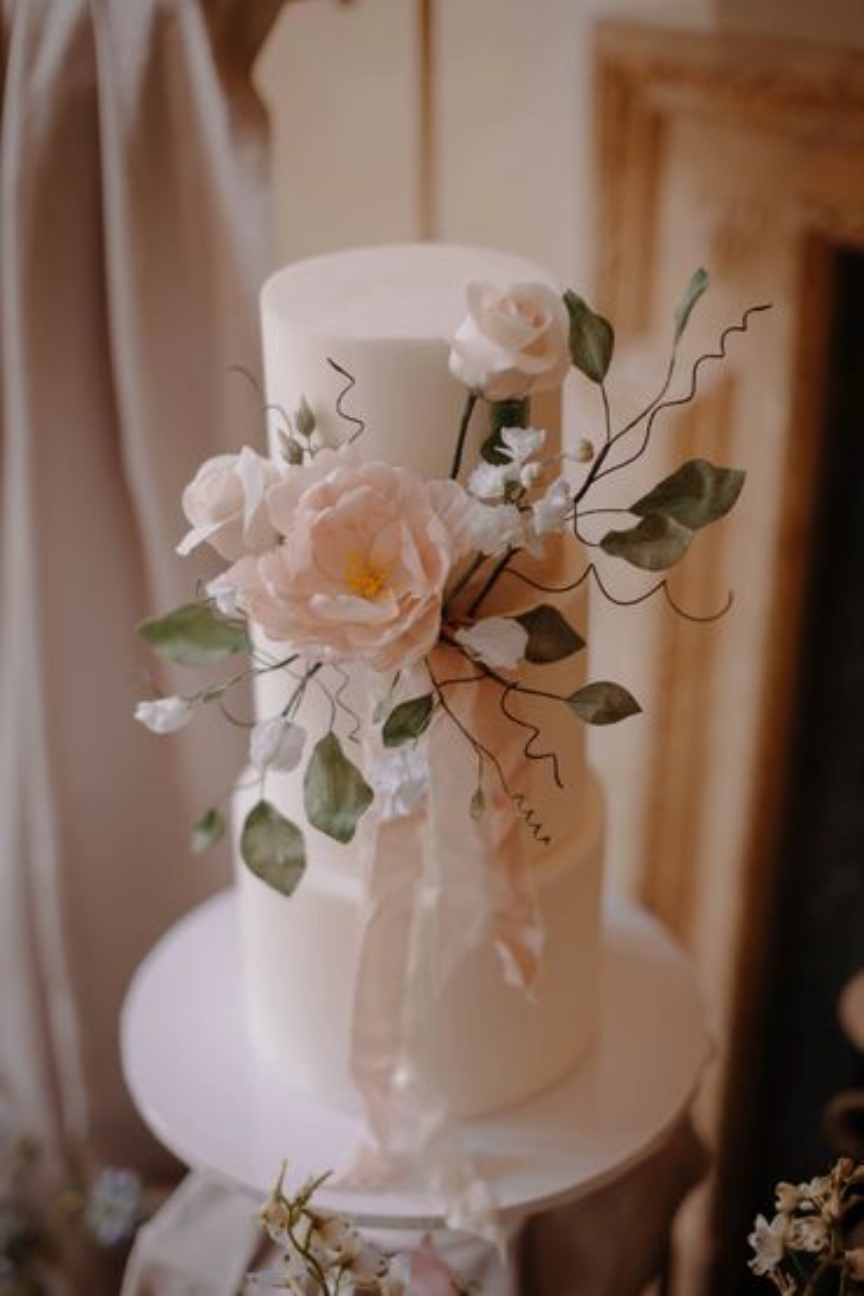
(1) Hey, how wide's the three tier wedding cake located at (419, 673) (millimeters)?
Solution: Approx. 227 mm.
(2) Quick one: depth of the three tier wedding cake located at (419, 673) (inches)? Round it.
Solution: Approx. 43 in.
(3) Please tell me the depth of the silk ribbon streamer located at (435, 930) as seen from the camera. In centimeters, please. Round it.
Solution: Approx. 115 cm.
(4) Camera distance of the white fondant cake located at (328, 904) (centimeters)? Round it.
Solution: Approx. 118 cm.
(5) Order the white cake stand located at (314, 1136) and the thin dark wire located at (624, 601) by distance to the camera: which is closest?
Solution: The white cake stand.
